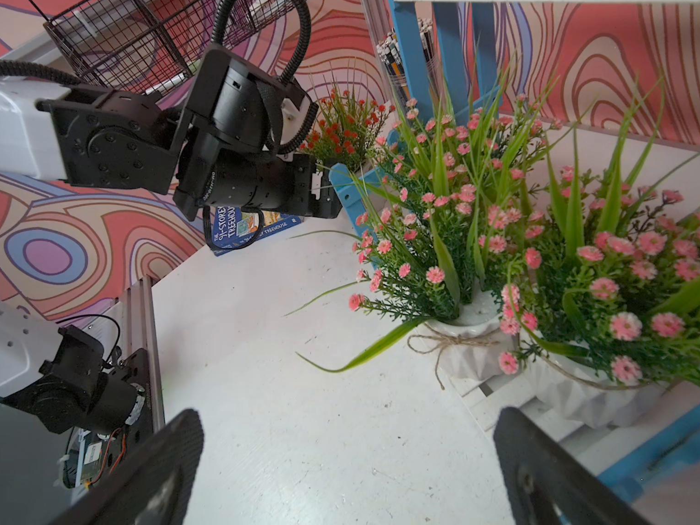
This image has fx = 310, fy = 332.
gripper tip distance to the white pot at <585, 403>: 20.4 cm
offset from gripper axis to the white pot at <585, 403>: right 15.9 cm, down 9.5 cm
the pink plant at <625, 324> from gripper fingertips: 12.7 cm
